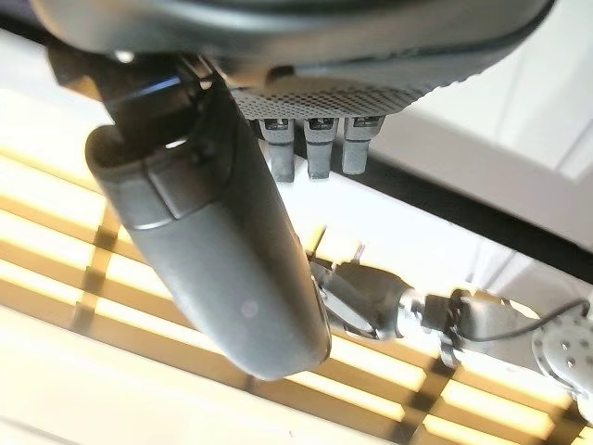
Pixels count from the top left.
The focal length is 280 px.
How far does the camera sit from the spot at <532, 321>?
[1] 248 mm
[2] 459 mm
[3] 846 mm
[1]
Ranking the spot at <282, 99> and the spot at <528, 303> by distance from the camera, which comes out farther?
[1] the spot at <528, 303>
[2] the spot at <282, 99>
[1]
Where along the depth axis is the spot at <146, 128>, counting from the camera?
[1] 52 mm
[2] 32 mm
[1]
